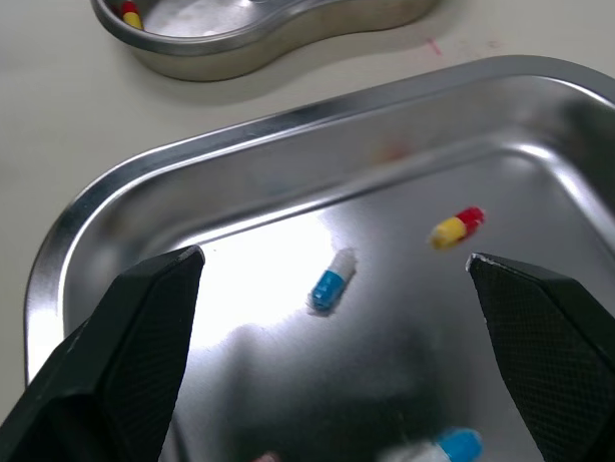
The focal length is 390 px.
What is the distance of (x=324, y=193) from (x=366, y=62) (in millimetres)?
74

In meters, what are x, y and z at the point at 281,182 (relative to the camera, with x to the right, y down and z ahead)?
(-0.009, -0.017, 0.143)

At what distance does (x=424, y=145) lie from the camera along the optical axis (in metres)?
0.153

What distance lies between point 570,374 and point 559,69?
122 millimetres

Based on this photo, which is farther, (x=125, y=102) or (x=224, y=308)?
(x=125, y=102)

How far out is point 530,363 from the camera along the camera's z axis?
2.95 inches

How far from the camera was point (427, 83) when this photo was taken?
5.47 inches

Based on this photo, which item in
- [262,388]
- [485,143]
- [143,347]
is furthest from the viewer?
[485,143]

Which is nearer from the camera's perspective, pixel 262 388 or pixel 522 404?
pixel 522 404

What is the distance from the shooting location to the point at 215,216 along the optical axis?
144 millimetres

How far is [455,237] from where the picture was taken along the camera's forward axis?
0.139m

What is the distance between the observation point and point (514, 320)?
8.1cm

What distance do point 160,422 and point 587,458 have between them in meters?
0.072

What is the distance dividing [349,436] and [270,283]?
0.178 feet

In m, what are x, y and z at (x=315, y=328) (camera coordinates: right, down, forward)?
(0.002, 0.032, 0.129)

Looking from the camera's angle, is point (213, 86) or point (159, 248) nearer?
point (159, 248)

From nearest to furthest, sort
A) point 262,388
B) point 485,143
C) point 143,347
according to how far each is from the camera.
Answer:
point 143,347
point 262,388
point 485,143

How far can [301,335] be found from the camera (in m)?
0.128

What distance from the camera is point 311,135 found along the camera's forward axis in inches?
5.22

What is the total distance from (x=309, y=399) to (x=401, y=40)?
16.5cm

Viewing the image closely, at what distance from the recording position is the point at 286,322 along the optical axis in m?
0.130

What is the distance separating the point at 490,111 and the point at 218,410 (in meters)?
0.143

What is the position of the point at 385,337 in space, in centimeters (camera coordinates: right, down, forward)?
(2.5, 3.5, 12.7)
